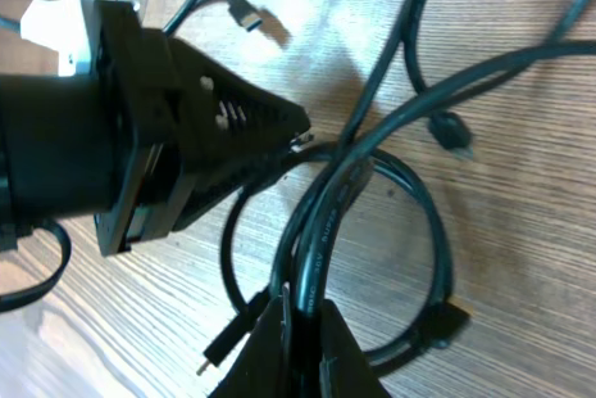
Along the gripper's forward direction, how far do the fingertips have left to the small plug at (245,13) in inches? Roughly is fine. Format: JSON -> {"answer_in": 10}
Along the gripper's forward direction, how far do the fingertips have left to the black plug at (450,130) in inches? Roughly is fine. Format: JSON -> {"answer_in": 5}
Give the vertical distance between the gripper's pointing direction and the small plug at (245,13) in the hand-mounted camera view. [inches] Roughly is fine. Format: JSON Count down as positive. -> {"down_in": -2}
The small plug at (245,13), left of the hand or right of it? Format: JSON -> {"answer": "left"}
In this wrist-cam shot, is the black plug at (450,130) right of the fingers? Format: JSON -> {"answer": true}
